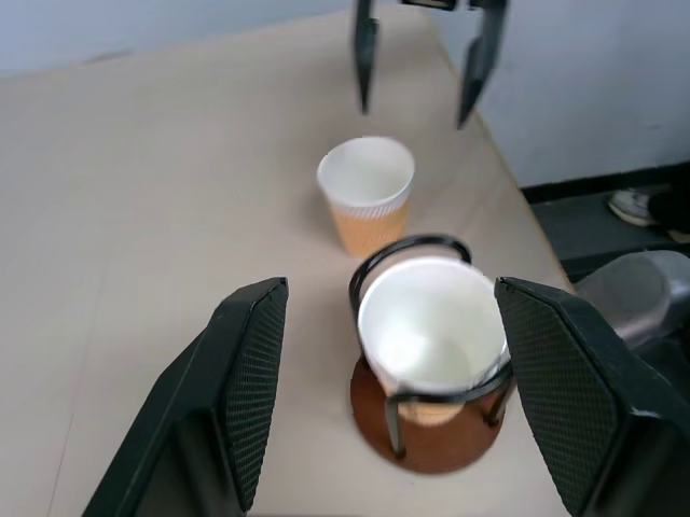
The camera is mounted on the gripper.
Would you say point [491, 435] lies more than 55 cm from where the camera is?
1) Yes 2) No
2
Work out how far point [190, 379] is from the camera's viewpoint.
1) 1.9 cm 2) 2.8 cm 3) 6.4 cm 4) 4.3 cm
3
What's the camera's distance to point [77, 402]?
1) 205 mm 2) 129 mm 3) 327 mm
3
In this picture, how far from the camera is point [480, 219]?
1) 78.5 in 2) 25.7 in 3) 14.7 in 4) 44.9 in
3
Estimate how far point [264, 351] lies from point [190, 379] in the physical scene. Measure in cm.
1.9 cm.
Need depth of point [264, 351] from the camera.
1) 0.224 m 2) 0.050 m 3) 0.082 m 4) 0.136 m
3
